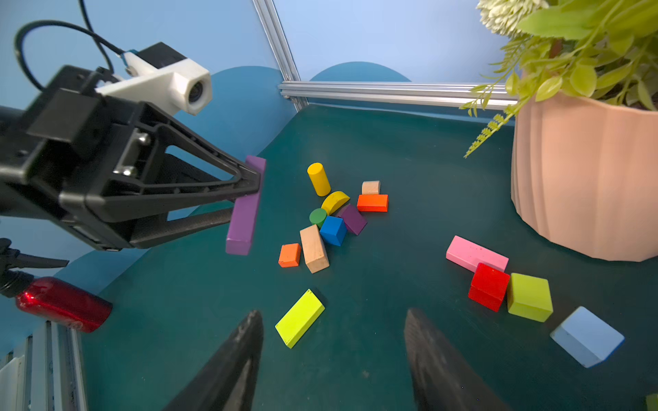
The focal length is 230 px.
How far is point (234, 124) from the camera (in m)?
0.630
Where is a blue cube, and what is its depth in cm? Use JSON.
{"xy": [332, 232], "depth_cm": 35.7}
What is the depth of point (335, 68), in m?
0.633
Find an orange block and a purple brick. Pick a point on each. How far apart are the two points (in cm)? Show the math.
Orange block: pixel (371, 201), depth ≈ 39.9 cm
Purple brick: pixel (355, 221), depth ≈ 37.8 cm
Gap across the image ≈ 4.2 cm
Depth gap = 39.9 − 37.8 = 2.1 cm
Total distance = √(gap across the image² + depth gap²) = √(4.2² + 2.1²) = 4.7 cm
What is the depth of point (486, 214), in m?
0.338
